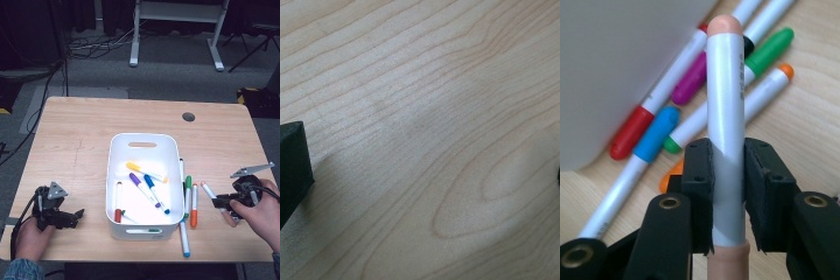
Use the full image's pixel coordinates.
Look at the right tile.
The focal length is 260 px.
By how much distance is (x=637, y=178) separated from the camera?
0.201 m

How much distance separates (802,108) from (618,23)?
0.140m

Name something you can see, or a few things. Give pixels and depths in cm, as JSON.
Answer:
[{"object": "white marker", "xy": [725, 110], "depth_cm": 9.7}]

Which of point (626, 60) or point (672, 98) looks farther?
point (672, 98)

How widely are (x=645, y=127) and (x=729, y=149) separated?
0.411 ft

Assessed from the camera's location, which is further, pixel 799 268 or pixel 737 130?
pixel 737 130

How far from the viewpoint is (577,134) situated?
175 mm

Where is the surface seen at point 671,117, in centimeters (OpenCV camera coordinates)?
(-2.2, -1.7, 20.1)

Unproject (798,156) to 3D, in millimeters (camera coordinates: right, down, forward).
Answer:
(72, 12, 188)

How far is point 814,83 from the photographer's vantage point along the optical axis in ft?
0.653

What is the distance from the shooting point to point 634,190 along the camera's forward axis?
0.677 feet

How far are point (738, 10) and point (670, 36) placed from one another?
0.064 meters

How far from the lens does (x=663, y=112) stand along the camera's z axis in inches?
7.94

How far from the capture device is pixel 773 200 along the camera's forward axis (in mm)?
72

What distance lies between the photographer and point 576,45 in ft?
0.442

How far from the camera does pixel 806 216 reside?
0.208 ft

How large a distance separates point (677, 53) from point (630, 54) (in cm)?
5.3

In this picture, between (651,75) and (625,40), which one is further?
(651,75)
